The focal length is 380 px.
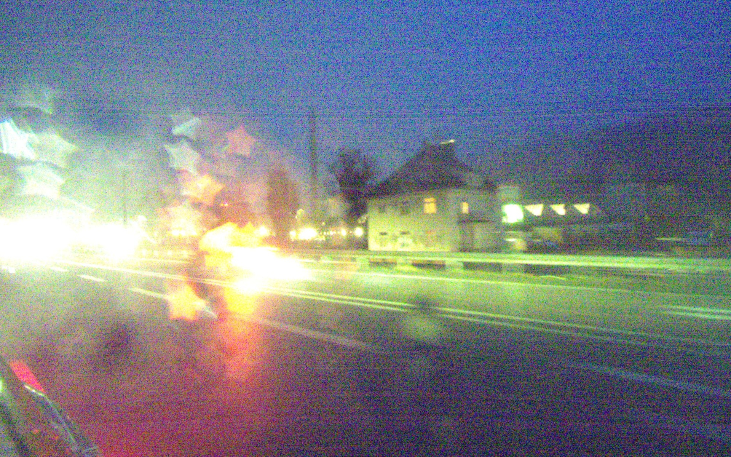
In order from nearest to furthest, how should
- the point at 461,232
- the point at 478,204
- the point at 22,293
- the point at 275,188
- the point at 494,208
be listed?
the point at 22,293 → the point at 461,232 → the point at 478,204 → the point at 494,208 → the point at 275,188

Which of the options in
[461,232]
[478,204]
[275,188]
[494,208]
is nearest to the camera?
[461,232]

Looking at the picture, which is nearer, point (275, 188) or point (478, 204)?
point (478, 204)

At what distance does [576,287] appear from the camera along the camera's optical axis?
11.0 meters

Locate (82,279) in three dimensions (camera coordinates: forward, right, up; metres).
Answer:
(13.90, -10.14, -1.86)

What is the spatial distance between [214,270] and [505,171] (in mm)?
11302

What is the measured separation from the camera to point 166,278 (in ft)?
45.7

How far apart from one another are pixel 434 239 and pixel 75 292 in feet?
116

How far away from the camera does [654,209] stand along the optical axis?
1567 inches

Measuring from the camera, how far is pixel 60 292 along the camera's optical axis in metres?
10.6

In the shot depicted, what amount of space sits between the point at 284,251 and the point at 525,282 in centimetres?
830

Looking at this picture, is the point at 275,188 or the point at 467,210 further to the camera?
the point at 275,188

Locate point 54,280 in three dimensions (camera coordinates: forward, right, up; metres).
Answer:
(13.84, -11.13, -1.87)

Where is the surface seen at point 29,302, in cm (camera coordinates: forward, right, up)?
(899, -781, -172)

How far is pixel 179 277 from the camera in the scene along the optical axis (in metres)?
14.1

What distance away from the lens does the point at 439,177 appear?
42329 millimetres

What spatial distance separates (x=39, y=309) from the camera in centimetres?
804

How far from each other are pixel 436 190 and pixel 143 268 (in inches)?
1158

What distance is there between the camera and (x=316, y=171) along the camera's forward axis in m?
25.7

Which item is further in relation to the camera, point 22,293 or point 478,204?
point 478,204

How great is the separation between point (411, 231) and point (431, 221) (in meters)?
3.02

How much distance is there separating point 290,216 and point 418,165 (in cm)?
3515

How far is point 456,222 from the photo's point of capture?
4144cm
